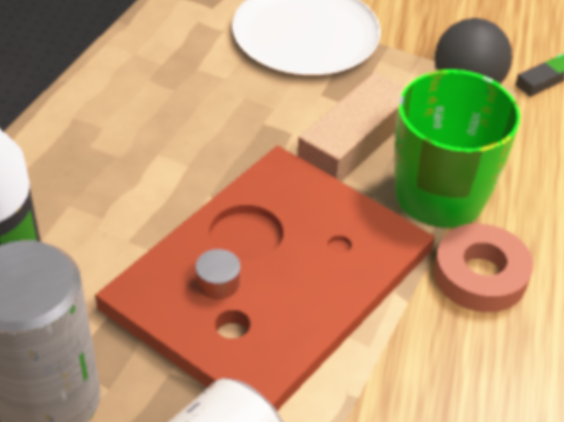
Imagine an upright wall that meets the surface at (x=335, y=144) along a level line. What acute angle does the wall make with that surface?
89°
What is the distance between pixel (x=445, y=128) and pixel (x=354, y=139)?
7 cm
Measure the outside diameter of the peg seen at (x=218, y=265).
3 cm
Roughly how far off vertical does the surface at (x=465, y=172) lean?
3°
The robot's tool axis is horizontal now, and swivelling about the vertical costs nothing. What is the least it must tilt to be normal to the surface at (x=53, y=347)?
0°
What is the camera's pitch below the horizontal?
46°
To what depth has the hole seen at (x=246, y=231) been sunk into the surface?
1 cm
